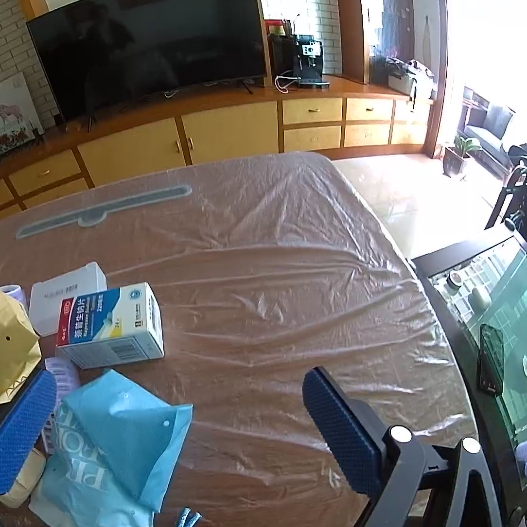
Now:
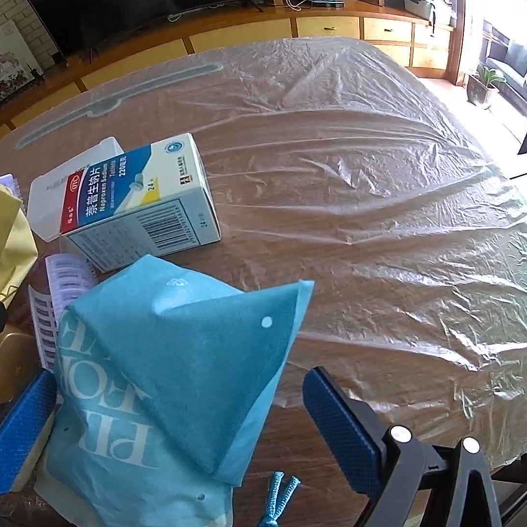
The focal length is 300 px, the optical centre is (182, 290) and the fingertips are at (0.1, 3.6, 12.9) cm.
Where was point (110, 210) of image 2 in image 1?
[90, 336]
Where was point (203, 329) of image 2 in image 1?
[133, 424]
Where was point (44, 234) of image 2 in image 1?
[43, 332]
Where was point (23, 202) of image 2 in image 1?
[27, 303]
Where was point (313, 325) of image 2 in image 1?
[215, 419]
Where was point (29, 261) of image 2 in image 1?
[35, 361]
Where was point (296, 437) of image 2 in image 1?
[200, 488]
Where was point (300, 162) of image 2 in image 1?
[230, 297]
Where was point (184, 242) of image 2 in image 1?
[138, 357]
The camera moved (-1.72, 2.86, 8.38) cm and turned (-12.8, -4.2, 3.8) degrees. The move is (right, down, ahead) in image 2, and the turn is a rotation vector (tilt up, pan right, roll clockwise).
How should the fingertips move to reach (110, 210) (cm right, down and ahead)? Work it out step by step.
In image 1: (90, 336)
Lens distortion: too large to triangulate
Depth ~ 13.8 cm
Right of the camera ~ -3.5 cm
Down from the camera ~ -3.8 cm
Offset = (right, down, depth) - fingertips = (-3.5, -3.8, 13.8) - (0.1, 3.6, 12.9) = (-3.6, -7.4, 0.9) cm
Between the fingers? no
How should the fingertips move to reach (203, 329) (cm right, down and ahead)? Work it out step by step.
In image 1: (133, 424)
Lens distortion: too large to triangulate
Depth ~ 8.1 cm
Right of the camera = (x - centre x) * depth / focal length = (203 - 182) * 8.1 / 300 = 0.6 cm
Down from the camera = (y - centre y) * depth / focal length = (329 - 290) * 8.1 / 300 = 1.1 cm
Offset = (right, down, depth) - fingertips = (0.6, 1.1, 8.1) - (0.1, 3.6, 12.9) = (0.5, -2.5, -4.8) cm
Between the fingers? no
